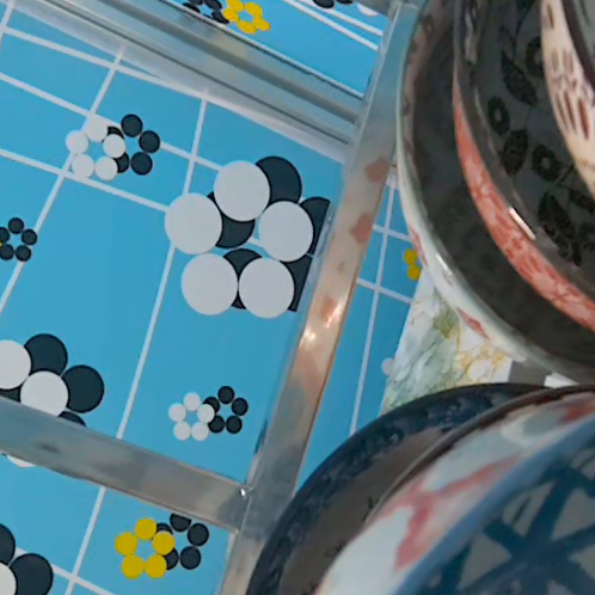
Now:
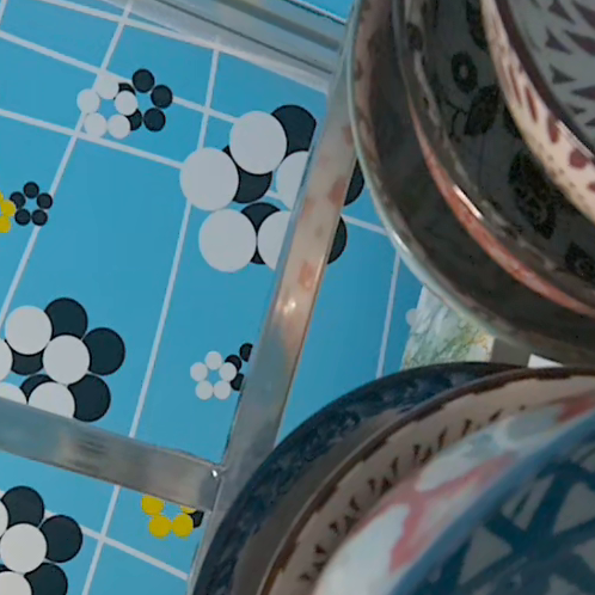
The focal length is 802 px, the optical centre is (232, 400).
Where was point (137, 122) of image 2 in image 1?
[125, 165]
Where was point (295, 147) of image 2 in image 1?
[278, 197]
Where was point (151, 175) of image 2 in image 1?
[136, 216]
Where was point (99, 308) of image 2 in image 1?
[79, 346]
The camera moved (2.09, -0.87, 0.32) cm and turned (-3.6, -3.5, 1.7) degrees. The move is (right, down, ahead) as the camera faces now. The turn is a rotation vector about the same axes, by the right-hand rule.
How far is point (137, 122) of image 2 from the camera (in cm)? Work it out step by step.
Match in image 1: (125, 165)
Lens distortion: small, but non-square pixels can throw off triangulation
Depth by eye: about 63.5 cm
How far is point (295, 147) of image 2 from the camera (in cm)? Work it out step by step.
Match in image 1: (278, 197)
Lens distortion: small, but non-square pixels can throw off triangulation
Depth by eye: about 65.0 cm
